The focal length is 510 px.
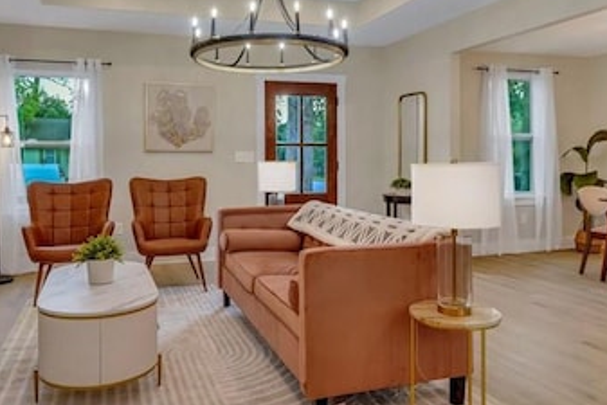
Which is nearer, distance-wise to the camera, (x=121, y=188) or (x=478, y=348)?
(x=478, y=348)

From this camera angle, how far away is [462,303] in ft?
7.15

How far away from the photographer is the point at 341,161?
6300mm

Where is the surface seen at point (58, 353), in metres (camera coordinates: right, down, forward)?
(-1.12, 0.68, 2.32)

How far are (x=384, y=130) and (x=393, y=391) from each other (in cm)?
423

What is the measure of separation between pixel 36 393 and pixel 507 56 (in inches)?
234

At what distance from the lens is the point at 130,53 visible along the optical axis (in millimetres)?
5244

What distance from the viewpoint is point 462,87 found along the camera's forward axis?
5.99 metres

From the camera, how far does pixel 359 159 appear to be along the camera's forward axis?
6.38 meters

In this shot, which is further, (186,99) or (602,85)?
(602,85)

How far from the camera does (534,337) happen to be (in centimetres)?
347

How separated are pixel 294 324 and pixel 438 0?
11.0 feet

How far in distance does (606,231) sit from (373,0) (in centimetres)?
325

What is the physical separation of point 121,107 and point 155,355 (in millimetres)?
3442

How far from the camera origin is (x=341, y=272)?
2.19m

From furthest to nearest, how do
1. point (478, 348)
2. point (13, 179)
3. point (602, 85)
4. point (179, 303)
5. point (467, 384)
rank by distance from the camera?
point (602, 85), point (13, 179), point (179, 303), point (478, 348), point (467, 384)

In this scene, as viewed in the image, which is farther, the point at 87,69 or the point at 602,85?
the point at 602,85

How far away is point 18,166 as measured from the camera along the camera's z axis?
4870mm

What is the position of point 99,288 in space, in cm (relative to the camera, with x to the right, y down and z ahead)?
(-107, 44, 265)

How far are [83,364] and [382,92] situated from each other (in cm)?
504

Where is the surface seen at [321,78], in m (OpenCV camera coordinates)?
(0.20, -1.53, 6.11)

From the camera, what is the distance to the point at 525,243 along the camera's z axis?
6.41m

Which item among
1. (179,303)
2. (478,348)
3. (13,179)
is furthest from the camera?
(13,179)
